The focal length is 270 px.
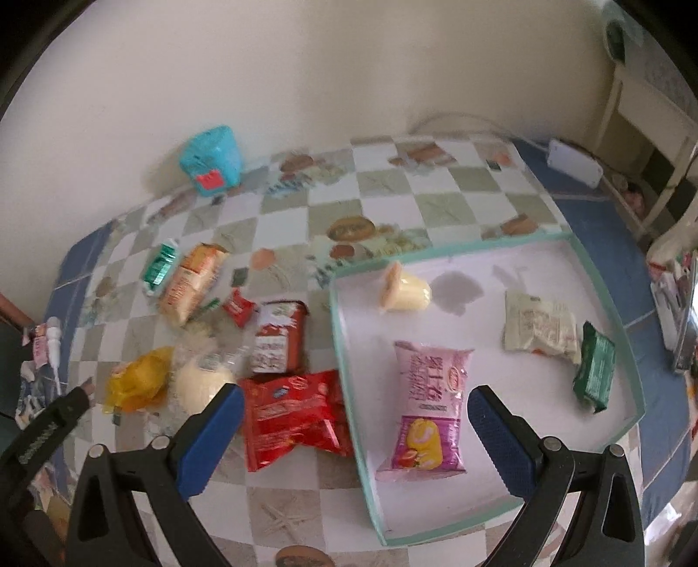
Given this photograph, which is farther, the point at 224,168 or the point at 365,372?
the point at 224,168

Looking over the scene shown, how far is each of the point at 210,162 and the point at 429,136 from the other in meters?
0.34

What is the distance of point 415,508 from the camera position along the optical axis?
0.533ft

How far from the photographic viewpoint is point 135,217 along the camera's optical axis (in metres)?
0.37

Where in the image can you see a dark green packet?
(594,371)

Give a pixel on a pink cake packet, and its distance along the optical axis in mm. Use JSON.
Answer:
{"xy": [425, 403], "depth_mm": 167}

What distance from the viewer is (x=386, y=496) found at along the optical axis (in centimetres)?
17.0

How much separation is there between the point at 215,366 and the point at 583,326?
1.153 feet

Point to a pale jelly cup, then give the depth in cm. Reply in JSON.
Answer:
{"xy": [403, 285], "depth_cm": 20.9}

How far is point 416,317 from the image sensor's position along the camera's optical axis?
0.23 metres

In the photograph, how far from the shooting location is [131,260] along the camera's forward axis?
0.32m

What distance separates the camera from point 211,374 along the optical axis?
17.8 centimetres

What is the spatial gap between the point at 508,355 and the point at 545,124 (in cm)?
48.3

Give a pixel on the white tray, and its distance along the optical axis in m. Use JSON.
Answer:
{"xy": [349, 331], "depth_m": 0.235}

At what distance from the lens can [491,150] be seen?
0.34m

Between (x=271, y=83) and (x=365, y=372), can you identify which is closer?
(x=365, y=372)

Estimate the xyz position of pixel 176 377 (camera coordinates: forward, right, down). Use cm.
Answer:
(17.8, -14.4, 5.6)

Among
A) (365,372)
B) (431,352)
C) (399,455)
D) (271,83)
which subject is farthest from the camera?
(271,83)

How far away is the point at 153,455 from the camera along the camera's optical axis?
54 millimetres

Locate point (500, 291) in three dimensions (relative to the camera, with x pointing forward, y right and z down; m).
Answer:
(0.238, 0.145, -0.016)

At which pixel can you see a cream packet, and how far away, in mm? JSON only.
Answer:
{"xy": [539, 333], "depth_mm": 196}

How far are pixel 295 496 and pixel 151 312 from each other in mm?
273
